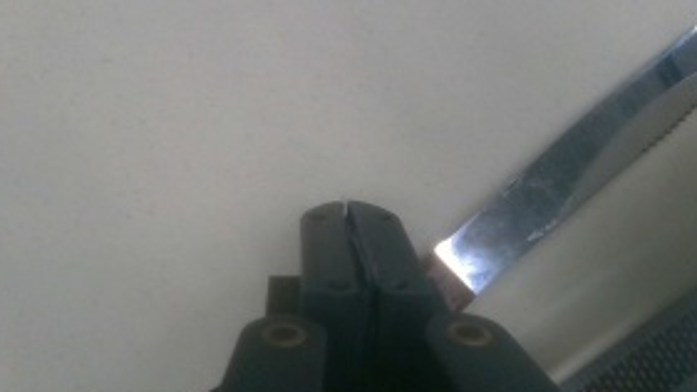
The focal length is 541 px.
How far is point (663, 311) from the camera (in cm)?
10.4
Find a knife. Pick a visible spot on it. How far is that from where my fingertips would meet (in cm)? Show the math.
Where the fingertips would meet: pixel (337, 239), depth: about 11.2 cm
Knife: pixel (591, 155), depth: about 12.9 cm
Forward = object depth - fingertip depth = 12.9 - 11.2 = 1.7 cm
Right of the fingertips: about 6.3 cm
Down from the fingertips: about -1.9 cm
Straight-line distance = sqrt(forward^2 + right^2 + down^2) = sqrt(1.7^2 + 6.3^2 + (-1.9)^2) = 6.8 cm
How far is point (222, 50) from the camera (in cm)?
12.9
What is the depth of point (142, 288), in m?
0.123
